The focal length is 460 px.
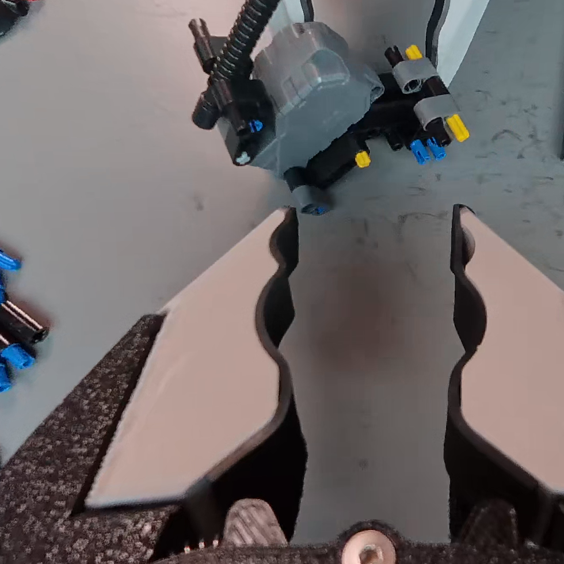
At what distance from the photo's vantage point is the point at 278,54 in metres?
0.139

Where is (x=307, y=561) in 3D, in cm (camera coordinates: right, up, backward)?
(0.4, -3.1, -5.3)

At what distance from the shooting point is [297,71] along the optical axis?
0.136m

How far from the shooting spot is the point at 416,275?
0.550ft

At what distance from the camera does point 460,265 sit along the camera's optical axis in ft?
0.382

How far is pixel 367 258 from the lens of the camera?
0.565 feet

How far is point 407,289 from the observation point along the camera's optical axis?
167 mm

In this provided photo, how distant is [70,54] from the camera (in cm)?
21.3

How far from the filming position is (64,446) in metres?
0.078

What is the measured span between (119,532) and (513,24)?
0.760 feet

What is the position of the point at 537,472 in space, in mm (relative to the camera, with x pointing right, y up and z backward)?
(36, -27, -59)

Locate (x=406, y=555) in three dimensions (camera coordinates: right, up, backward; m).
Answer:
(0.015, -0.031, -0.052)

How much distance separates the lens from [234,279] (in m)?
0.108
